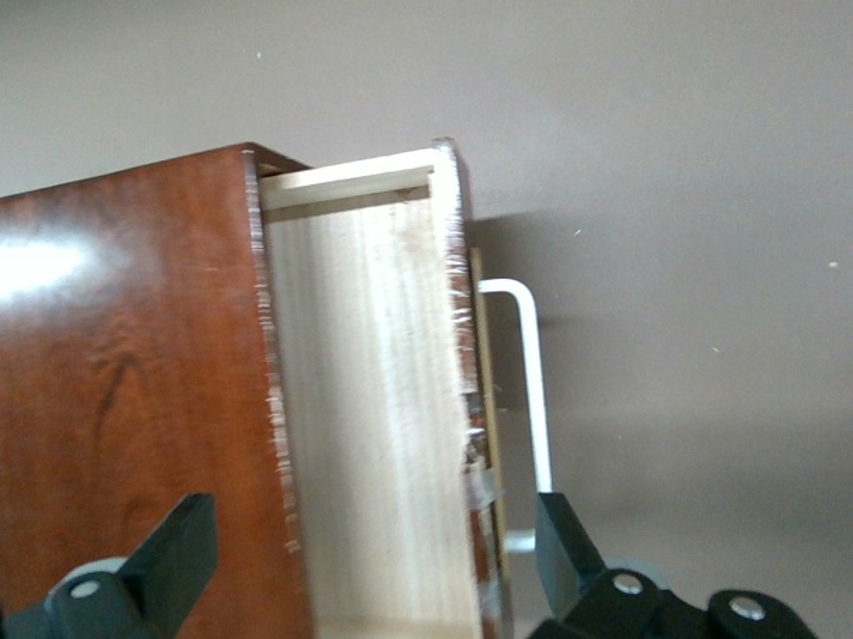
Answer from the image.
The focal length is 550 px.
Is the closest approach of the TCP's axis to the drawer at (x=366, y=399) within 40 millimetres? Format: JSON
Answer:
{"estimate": true}
